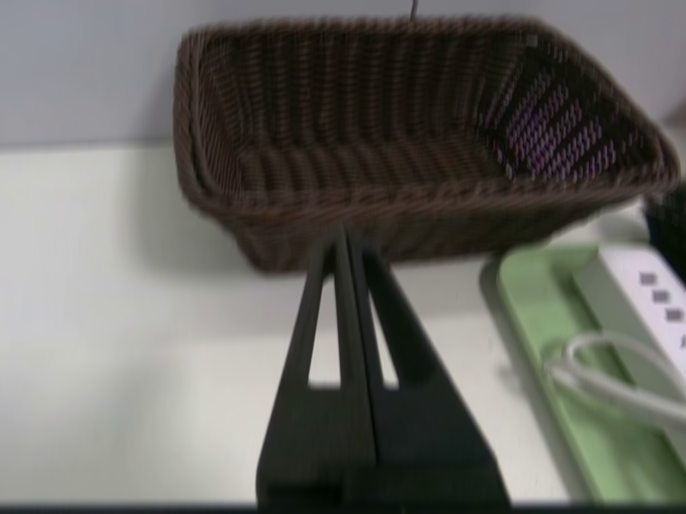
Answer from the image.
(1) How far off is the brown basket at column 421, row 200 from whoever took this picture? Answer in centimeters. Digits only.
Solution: 24.6
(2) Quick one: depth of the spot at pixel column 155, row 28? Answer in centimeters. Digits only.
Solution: 33.8
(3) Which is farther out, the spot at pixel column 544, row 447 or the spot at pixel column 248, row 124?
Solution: spot at pixel column 248, row 124
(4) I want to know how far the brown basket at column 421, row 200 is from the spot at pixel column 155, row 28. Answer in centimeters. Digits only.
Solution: 25.0
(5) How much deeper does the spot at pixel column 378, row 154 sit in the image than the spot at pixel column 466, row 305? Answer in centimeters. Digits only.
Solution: 8.2
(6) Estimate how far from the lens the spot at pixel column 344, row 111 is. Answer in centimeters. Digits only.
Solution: 39.8
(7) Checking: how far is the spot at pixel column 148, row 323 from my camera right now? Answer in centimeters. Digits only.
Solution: 29.2
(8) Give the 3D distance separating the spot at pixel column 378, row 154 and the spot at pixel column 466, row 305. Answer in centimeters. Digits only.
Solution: 15.8
